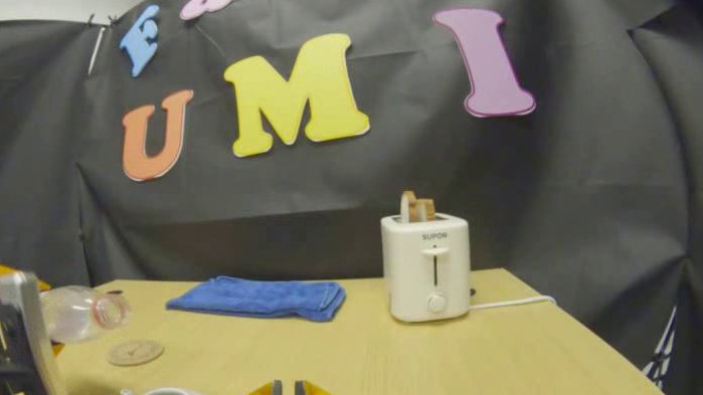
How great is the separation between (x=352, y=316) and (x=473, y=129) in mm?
466

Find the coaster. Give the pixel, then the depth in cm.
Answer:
(136, 351), 33.1 cm

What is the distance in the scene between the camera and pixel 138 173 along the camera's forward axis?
0.867 meters

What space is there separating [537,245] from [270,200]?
0.617 meters

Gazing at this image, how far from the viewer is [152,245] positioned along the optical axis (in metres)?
0.825

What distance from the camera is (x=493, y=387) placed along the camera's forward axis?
0.245m

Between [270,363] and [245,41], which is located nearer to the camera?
[270,363]

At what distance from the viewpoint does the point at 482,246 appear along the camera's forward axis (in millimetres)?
655

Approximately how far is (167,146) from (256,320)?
0.686 metres

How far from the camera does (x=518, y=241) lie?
0.623 m

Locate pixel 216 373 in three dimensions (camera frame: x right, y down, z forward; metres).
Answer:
(-0.155, 0.236, 0.301)

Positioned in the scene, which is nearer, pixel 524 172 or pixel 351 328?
pixel 351 328

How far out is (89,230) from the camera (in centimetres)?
91.1

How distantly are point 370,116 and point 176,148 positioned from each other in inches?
22.55

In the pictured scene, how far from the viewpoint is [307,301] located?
519 mm

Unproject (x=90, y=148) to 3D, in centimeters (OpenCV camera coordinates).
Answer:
(-101.0, -27.5, 95.0)

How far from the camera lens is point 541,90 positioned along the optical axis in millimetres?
541

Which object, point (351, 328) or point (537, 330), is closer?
point (537, 330)
